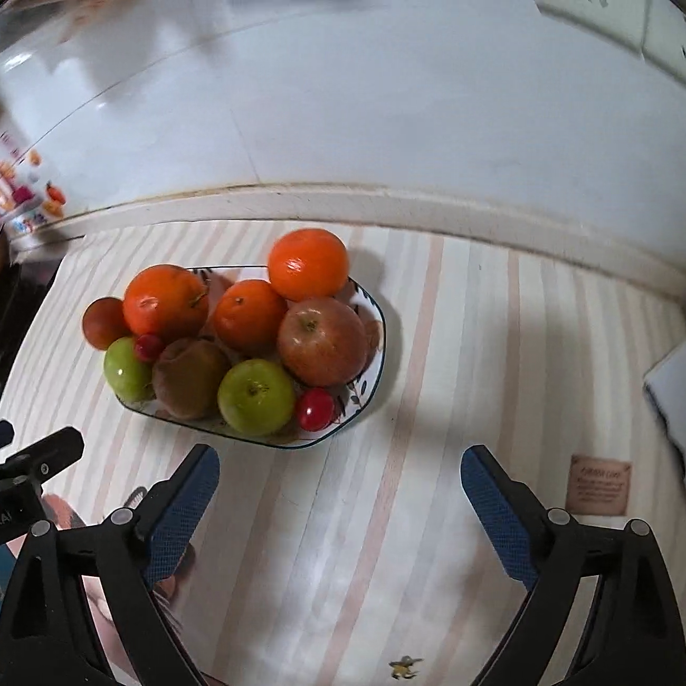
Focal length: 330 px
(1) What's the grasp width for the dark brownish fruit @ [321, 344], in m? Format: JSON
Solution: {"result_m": 0.059}
